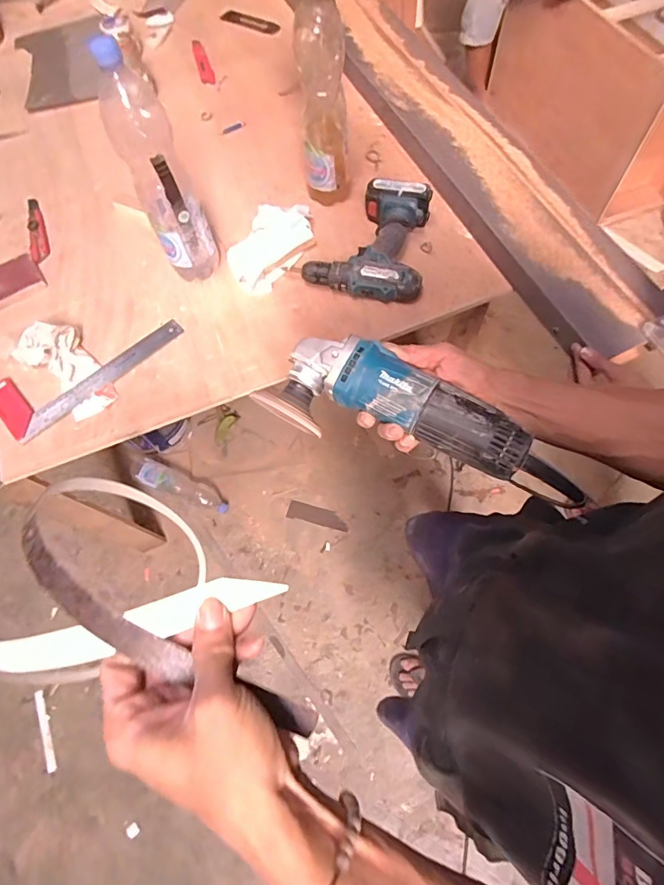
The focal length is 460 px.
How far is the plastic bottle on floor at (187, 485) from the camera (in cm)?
151.6
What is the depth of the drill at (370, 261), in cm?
79.2
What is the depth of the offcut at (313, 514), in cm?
148.9
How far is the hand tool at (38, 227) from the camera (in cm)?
89.4
